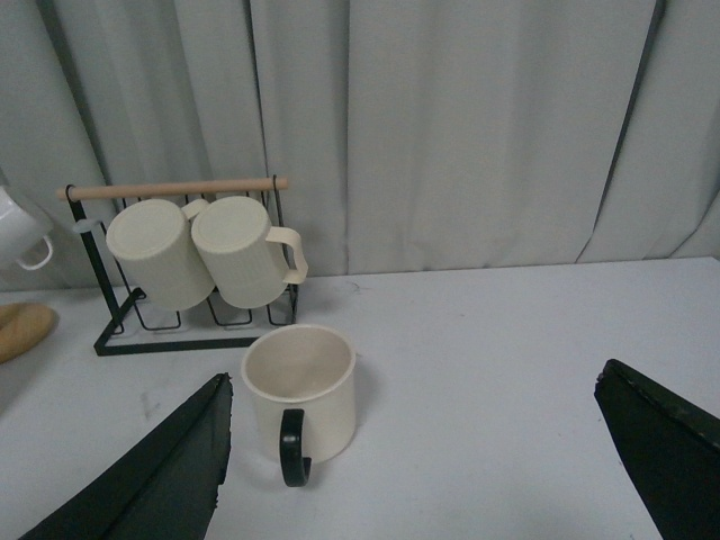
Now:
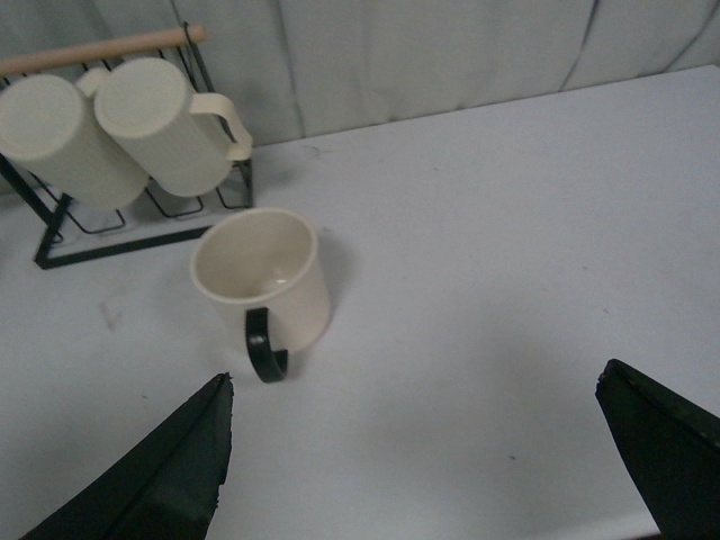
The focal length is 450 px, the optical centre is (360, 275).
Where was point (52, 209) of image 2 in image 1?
[120, 305]
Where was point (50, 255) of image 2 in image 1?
[107, 344]
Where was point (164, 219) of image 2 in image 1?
[215, 327]
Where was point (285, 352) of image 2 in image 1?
[309, 460]
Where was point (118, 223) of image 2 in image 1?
[175, 324]
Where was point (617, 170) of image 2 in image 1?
[628, 335]
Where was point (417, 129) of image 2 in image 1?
[448, 280]
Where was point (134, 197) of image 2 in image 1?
[197, 303]
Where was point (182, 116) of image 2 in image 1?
[259, 241]
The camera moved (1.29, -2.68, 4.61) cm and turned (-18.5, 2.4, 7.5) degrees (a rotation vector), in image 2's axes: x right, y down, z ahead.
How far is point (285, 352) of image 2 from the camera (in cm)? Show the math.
In image 1: (309, 460)
Lens distortion: small
Corrected for the turn = (309, 460) rotated by (18.5, -2.4, -7.5) degrees = (308, 312)
Shift in y = 312 - 352 = -40 px
Pixels from centre = 312 - 275 = 37 px
Depth = (focal length * move down - pixels from centre * move ahead) / shift = (450 * (-2.68) - 37 * 4.61) / (-40) = (-1206 - 170.57) / (-40) = -1376.57 / (-40) = 34.4 cm
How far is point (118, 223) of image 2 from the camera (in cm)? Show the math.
In image 1: (175, 324)
Lens distortion: small
Corrected for the turn = (175, 324) rotated by (18.5, -2.4, -7.5) degrees = (149, 203)
Shift in x = 149 - 118 = 31 px
Pixels from centre = 149 - 360 = -211 px
Depth = (focal length * move right - pixels from centre * move ahead) / shift = (450 * 1.29 - (-211) * 4.61) / 31 = (580.5 - (-972.71)) / 31 = 1553.21 / 31 = 50.1 cm
